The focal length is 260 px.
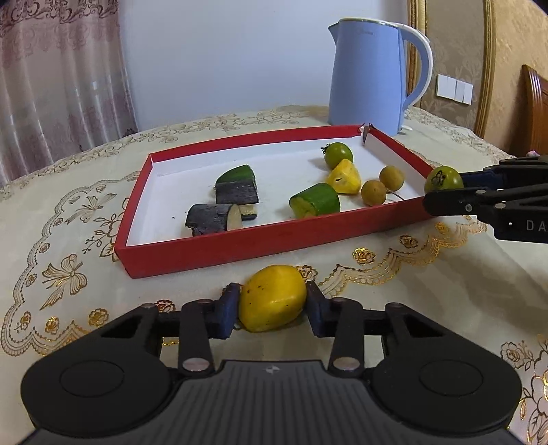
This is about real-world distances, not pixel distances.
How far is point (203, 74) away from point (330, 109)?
77.3 cm

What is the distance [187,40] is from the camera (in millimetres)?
850

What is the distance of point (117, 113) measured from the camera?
101.4cm

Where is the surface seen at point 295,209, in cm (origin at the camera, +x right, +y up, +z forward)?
(2.0, 1.6, 21.9)

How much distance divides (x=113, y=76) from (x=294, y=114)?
101.1cm

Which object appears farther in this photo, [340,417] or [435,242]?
[435,242]

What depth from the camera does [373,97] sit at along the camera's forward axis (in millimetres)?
399

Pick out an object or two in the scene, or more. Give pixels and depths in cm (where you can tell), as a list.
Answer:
- cream embroidered tablecloth [68, 239]: 22.2 cm
- red tray [239, 244]: 18.1 cm
- blue electric kettle [368, 74]: 37.7 cm
- wooden chair [534, 109]
- green tomato [338, 155]: 28.9 cm
- yellow fruit [272, 297]: 13.2 cm

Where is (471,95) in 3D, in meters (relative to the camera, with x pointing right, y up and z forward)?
(0.798, 0.531, 0.689)

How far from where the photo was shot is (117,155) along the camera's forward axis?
0.41 metres

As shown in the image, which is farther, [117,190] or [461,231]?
[117,190]

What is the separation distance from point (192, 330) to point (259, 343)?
0.08 meters

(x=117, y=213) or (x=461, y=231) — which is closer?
(x=461, y=231)

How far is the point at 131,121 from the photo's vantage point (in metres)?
1.09

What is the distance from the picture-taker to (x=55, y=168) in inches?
15.81

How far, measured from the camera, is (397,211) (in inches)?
8.02

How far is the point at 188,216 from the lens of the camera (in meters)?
0.19

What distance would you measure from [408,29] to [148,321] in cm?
54.6
